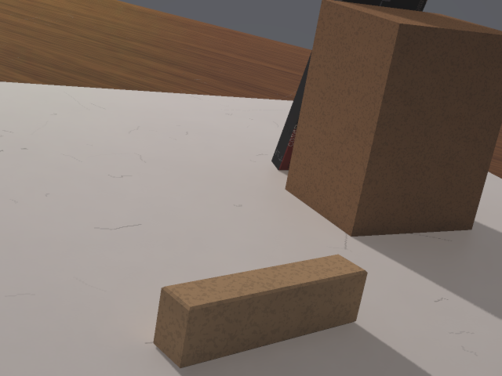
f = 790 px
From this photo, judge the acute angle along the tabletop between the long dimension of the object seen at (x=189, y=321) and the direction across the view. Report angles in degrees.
38°.
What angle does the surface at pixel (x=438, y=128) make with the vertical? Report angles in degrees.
0°.
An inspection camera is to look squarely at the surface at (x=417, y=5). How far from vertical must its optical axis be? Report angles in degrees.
74°.
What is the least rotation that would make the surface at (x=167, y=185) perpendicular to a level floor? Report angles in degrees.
90°.
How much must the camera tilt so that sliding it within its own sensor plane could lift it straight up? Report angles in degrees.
19°.
